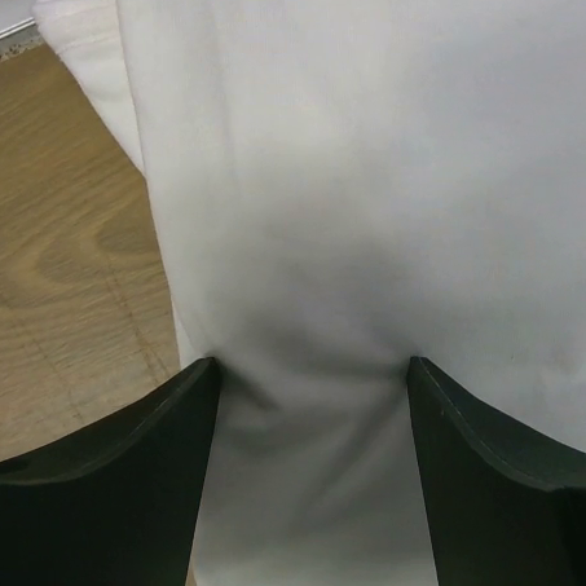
> How far to the left or right of where the gripper is pointing is the white cloth @ x=481, y=181?
(A) 4.8 cm right
(B) 4.8 cm left
(A) 4.8 cm right
> How far does the hand need to go straight ahead to be even with the white cloth @ x=481, y=181?
(A) 3.6 cm
(B) 5.8 cm
(A) 3.6 cm
